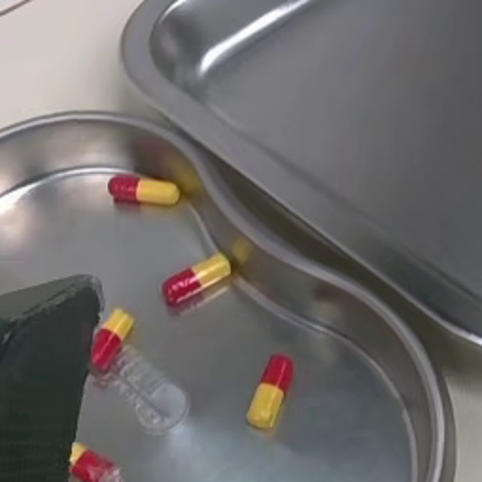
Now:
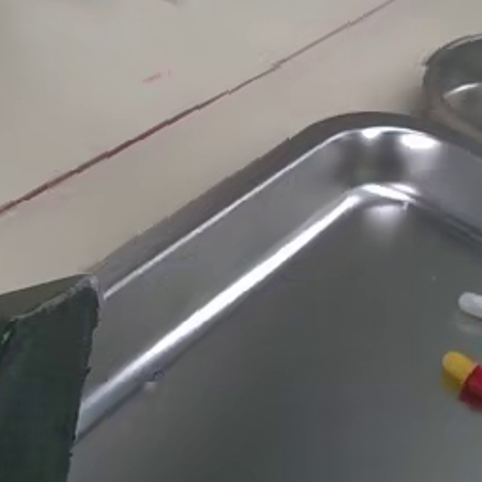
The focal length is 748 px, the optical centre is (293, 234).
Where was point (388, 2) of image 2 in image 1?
out of view
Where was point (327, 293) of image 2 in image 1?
out of view
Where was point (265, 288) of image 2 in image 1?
out of view
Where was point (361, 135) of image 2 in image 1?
out of view
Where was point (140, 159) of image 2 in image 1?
out of view
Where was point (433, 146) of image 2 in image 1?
out of view
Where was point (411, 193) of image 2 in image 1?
out of view
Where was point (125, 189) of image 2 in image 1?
out of view
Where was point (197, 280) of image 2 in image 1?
out of view
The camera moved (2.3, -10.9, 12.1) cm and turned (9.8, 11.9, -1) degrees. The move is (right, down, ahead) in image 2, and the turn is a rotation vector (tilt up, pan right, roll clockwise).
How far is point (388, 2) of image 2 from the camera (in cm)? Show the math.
In image 1: out of view, so can't triangulate
Estimated depth ≈ 42.9 cm
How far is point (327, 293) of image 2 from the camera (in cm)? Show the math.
In image 1: out of view, so can't triangulate
Estimated depth ≈ 25.7 cm
